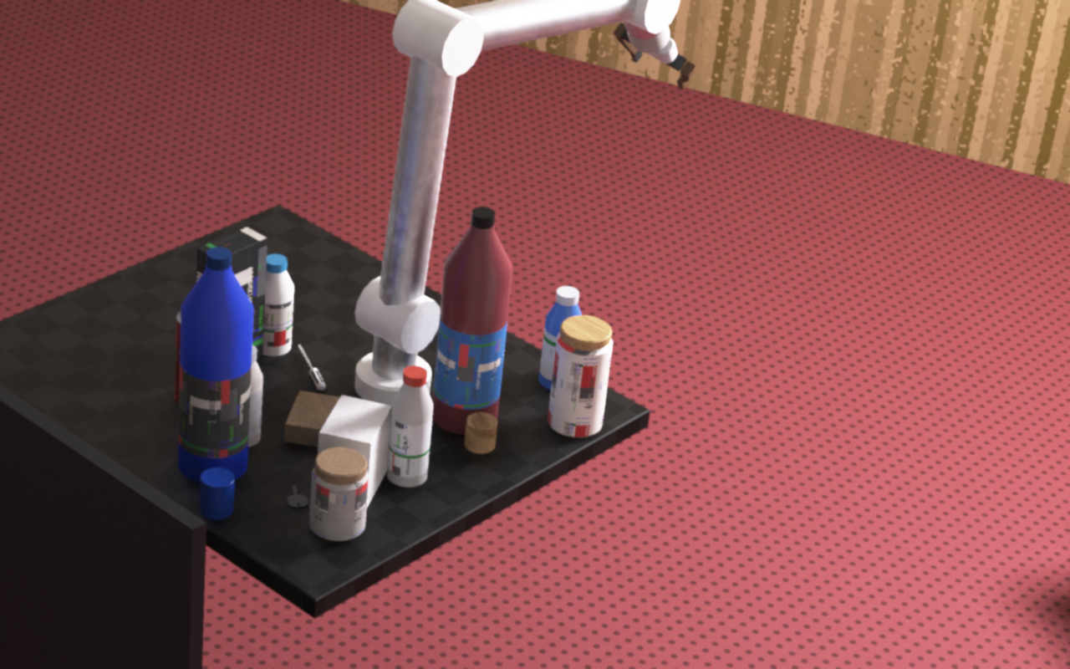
deeper of point <278, 290> and point <943, 354>:
point <943, 354>
lens-to-screwdriver at pixel <314, 373> distance:
334 centimetres
the bottle at pixel <410, 430> depth estimate:
311 centimetres
the jar at pixel <580, 376> camera range:
323 centimetres
point <292, 295> distance from viewpoint:
336 centimetres
the box at pixel <308, 417> z distance from camera:
322 centimetres
viewer distance to point <419, 411>:
310 centimetres
